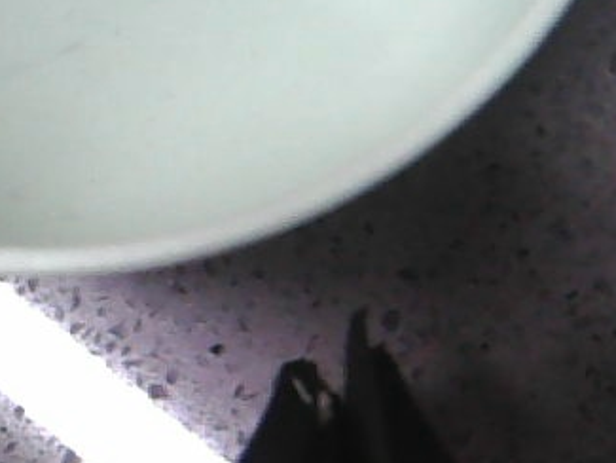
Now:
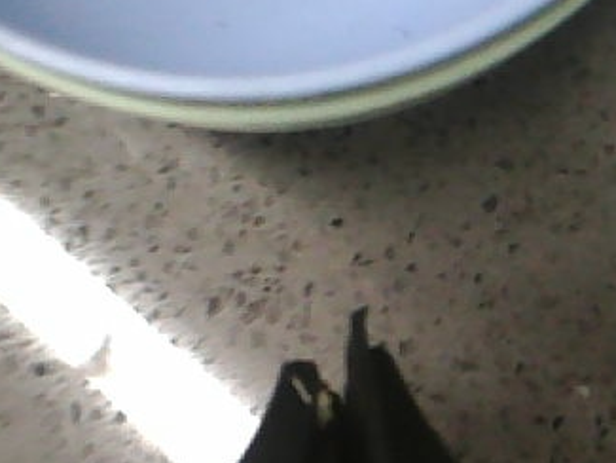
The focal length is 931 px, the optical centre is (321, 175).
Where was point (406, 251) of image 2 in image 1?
hidden
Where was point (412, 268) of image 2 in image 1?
hidden
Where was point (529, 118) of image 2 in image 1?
[435, 220]
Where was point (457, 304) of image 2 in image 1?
hidden
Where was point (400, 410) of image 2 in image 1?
on the gripper
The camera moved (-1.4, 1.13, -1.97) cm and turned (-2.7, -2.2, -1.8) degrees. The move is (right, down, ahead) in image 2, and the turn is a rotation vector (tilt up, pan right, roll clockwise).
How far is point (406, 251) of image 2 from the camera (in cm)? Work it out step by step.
Match in image 1: hidden, so can't triangulate
Depth by eye: about 16.8 cm
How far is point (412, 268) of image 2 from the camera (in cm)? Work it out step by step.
Match in image 1: hidden, so can't triangulate
Depth by eye: about 16.7 cm
